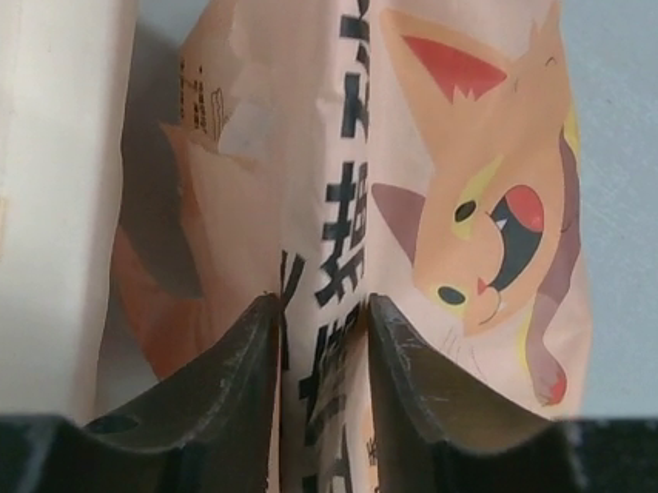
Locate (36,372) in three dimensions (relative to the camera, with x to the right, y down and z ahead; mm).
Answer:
(-70, 30, 144)

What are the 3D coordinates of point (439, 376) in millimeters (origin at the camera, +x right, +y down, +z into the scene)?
(18, 21, 96)

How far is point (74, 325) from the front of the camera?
0.480 ft

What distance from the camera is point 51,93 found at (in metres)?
0.137

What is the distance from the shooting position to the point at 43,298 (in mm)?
142

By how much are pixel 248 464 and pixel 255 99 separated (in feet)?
0.280

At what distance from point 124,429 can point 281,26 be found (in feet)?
0.300

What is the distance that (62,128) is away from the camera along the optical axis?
5.45 inches

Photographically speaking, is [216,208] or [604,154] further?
[604,154]

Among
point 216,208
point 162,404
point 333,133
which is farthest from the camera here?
point 216,208

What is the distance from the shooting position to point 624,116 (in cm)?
30.4

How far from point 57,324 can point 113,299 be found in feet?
0.366

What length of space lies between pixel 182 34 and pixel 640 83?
227mm

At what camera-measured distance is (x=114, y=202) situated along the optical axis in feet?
0.515

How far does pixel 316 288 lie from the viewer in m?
0.118

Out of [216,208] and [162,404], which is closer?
[162,404]

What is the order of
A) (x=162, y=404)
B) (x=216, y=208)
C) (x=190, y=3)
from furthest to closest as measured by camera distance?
1. (x=190, y=3)
2. (x=216, y=208)
3. (x=162, y=404)

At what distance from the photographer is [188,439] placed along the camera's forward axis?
68 mm

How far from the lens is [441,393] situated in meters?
0.089

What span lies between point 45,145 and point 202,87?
0.048 metres

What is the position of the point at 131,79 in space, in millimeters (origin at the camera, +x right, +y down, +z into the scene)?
(-81, -69, 244)

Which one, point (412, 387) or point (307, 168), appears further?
point (307, 168)

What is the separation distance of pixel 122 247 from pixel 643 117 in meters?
0.263
